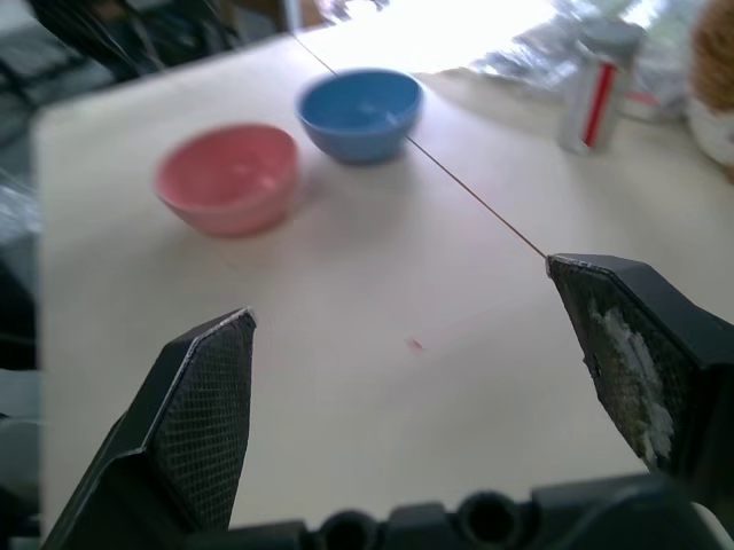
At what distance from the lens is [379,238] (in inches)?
15.22

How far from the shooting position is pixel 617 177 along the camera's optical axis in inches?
17.02

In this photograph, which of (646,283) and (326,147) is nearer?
(646,283)

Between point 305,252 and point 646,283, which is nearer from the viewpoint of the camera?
point 646,283

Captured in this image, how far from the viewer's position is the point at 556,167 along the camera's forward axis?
1.468 ft

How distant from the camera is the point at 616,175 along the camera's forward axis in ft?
1.423

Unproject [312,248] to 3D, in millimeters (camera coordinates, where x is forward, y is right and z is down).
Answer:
(380, -41, -23)

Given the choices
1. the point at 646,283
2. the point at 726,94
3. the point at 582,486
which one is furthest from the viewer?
the point at 726,94

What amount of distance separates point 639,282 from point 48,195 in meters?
0.542

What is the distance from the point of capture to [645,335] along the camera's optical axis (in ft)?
0.218

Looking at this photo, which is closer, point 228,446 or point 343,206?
point 228,446

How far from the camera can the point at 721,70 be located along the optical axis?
0.370 metres

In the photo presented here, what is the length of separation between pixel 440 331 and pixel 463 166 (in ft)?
0.674

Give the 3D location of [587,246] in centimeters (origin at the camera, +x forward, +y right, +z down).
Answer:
(37.5, 18.9, -2.4)

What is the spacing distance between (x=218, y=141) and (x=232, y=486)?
42.5 centimetres

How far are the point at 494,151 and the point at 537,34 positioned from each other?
0.163 m

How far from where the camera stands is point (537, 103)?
1.739ft

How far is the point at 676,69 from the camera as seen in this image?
0.454 metres

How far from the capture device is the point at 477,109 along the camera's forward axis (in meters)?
0.527

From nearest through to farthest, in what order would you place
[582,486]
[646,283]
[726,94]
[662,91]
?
[582,486]
[646,283]
[726,94]
[662,91]

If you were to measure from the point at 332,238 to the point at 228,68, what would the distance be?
0.402 m

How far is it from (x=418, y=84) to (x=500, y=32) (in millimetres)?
170

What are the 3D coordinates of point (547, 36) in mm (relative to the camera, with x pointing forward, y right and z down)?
(501, 209, -268)
